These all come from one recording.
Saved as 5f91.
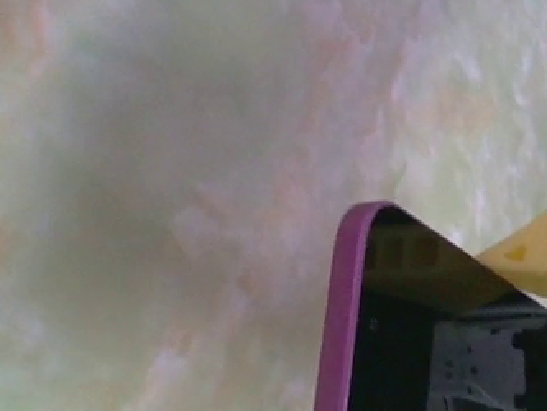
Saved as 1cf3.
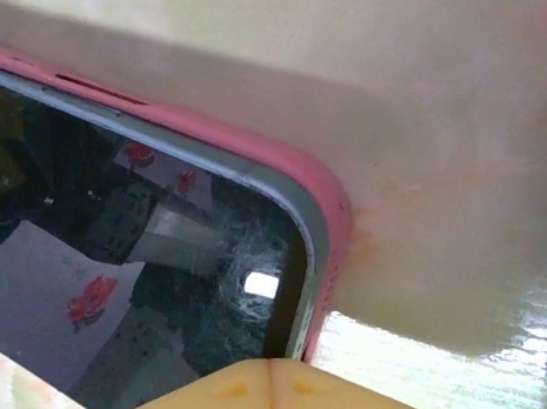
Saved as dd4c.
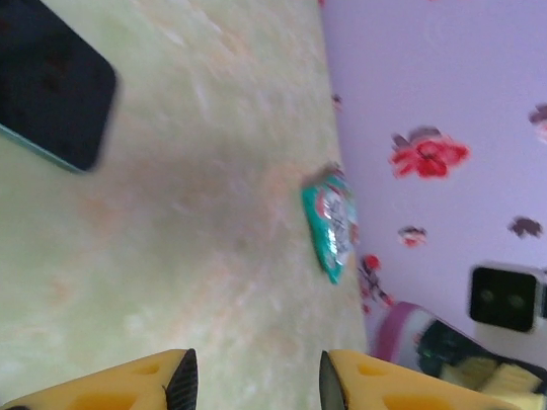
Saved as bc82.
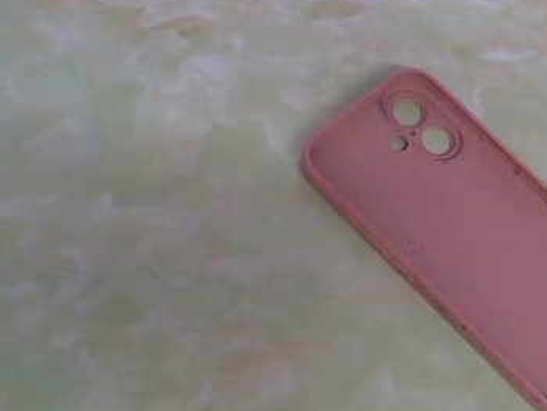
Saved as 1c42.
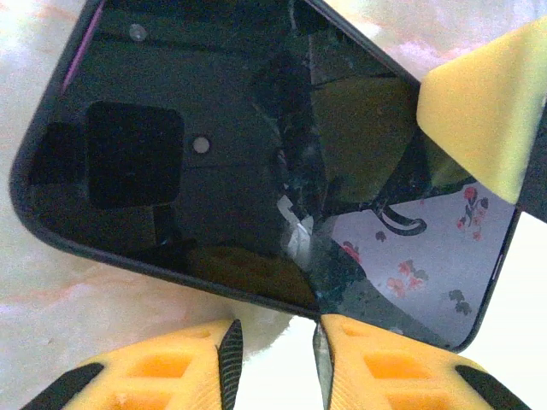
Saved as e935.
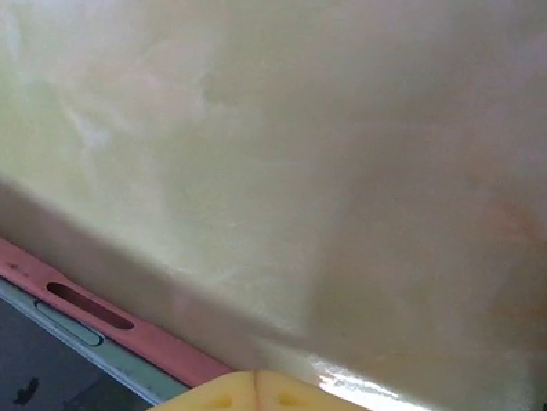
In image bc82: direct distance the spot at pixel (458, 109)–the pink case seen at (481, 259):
6.9 centimetres
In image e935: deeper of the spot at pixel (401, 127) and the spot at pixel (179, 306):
the spot at pixel (179, 306)
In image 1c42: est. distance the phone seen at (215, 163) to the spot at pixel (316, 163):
2.9 centimetres
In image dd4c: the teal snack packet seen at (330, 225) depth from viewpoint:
51.9 centimetres
